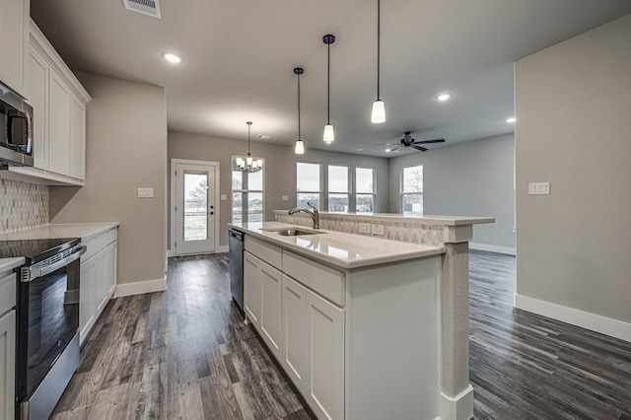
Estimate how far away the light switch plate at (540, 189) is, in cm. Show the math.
Opposite edges: (528, 188), (550, 188)
True span ≈ 22.9 cm
Apparent span = 550 − 528 = 22 px
Focal length ≈ 270 px
Distance = focal length × true span / apparent span = 270 × 22.9 / 22 = 281.0 cm
